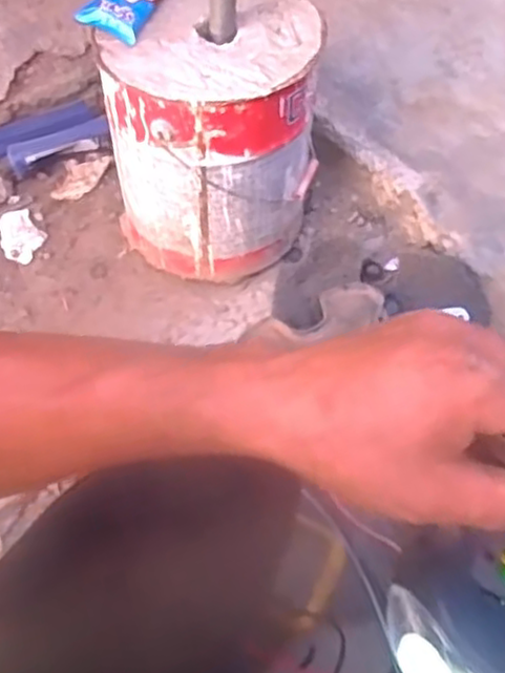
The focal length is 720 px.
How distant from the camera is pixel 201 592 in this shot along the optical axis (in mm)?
650

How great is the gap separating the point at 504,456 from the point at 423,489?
0.167 feet

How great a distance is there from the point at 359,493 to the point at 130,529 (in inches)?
14.93

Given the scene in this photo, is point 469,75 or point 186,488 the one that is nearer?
point 186,488

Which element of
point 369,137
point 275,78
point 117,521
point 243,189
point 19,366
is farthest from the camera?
point 369,137

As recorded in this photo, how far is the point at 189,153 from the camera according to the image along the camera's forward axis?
84.1 cm

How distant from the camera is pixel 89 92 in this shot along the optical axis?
50.29 inches

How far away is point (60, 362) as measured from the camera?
13.88 inches

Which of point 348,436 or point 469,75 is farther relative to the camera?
point 469,75

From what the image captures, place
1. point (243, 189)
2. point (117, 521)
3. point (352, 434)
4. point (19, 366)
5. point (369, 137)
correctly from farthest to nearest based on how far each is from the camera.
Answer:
1. point (369, 137)
2. point (243, 189)
3. point (117, 521)
4. point (19, 366)
5. point (352, 434)

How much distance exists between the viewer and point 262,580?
66.5 cm

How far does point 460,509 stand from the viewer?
12.03 inches

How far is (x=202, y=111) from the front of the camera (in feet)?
2.55

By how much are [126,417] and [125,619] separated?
34.7 centimetres

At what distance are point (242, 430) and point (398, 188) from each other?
2.826 ft

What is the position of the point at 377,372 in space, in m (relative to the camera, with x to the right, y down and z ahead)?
(0.050, 0.012, 0.302)

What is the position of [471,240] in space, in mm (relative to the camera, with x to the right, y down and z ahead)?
(327, -147, 1084)

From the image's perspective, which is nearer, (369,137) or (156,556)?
(156,556)

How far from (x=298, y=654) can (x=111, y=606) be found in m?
0.28

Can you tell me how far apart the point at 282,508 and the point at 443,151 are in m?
0.68

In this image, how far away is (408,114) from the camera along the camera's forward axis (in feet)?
3.72

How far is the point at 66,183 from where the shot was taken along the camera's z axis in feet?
3.97

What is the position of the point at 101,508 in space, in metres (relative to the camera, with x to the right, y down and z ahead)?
(-0.126, 0.136, 0.637)
